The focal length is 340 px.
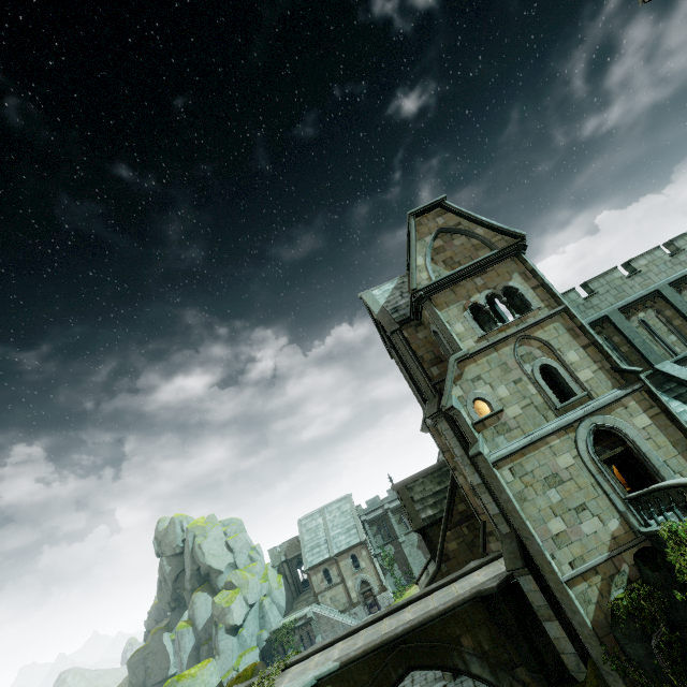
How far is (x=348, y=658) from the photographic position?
14531mm

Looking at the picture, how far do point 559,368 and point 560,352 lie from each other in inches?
31.1

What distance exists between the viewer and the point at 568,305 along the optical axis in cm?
1678

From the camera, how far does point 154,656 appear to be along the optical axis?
5444cm

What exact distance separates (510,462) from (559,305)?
811cm

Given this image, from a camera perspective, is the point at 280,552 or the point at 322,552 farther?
the point at 280,552

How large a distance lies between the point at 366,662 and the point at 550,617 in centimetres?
774

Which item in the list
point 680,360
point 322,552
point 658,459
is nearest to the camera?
point 658,459

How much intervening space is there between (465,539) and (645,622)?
38.8 feet

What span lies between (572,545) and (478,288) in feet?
38.5

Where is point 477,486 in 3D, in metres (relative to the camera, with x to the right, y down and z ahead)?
(6.35, 6.81, 16.33)

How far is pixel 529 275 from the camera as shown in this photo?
17.7m

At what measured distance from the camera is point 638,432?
1409 cm

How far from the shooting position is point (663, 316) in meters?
18.3

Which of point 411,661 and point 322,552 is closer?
point 411,661

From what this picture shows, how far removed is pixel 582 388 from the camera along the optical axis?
15273 mm

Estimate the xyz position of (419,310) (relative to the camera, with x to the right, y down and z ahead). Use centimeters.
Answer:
(423, -183, 1919)

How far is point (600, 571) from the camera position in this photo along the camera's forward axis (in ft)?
41.2

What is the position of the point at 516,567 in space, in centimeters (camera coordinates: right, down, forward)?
(722, 932, 1430)

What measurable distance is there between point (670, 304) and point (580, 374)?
8.26 metres

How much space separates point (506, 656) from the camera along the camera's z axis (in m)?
13.9

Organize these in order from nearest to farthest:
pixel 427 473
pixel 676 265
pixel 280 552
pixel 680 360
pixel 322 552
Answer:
pixel 680 360 < pixel 676 265 < pixel 427 473 < pixel 322 552 < pixel 280 552

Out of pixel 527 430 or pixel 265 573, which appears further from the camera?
pixel 265 573
